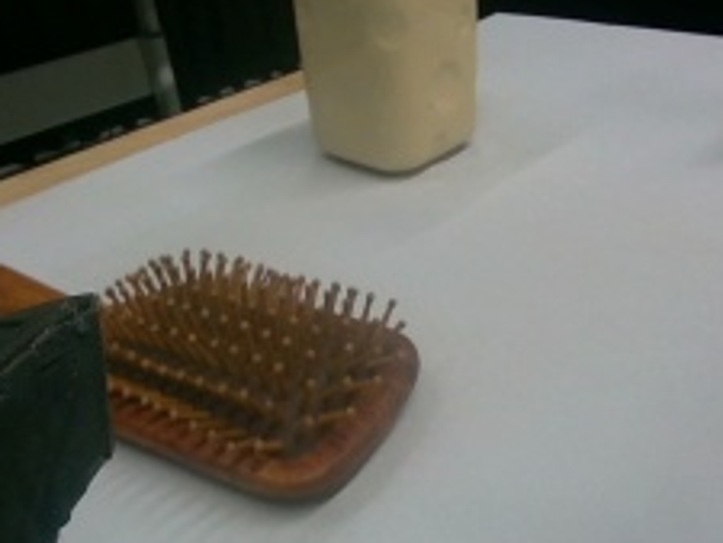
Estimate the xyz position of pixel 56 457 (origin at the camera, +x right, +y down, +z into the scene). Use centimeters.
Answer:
(-3.4, 2.1, 7.7)

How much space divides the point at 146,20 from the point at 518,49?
1.451m

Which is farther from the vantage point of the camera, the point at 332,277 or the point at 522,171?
the point at 522,171

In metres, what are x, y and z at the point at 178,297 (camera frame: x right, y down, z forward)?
(-0.068, 0.010, 0.263)

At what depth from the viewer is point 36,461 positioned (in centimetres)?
7.4

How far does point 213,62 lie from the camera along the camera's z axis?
199.3 centimetres

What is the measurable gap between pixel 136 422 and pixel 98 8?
69.79 inches

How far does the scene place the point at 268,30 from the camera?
6.746 ft

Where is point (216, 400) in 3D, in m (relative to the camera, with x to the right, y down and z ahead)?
(-0.047, 0.042, 0.226)

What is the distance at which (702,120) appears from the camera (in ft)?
1.453

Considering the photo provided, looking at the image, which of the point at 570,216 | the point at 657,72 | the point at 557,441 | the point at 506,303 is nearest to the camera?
the point at 557,441

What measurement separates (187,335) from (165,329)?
0.042ft

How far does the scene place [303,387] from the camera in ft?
0.731

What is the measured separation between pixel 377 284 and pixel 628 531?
157 mm

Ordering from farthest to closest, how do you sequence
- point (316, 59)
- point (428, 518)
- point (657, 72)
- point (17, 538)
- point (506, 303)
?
point (657, 72), point (316, 59), point (506, 303), point (428, 518), point (17, 538)

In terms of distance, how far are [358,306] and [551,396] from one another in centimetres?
9.5

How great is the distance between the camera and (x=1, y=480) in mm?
68

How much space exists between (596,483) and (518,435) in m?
0.030

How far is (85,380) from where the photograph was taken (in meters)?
0.083

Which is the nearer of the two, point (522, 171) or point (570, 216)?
point (570, 216)

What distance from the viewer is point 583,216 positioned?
0.352 meters

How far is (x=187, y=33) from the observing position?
1.903 meters

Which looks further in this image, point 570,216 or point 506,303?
point 570,216
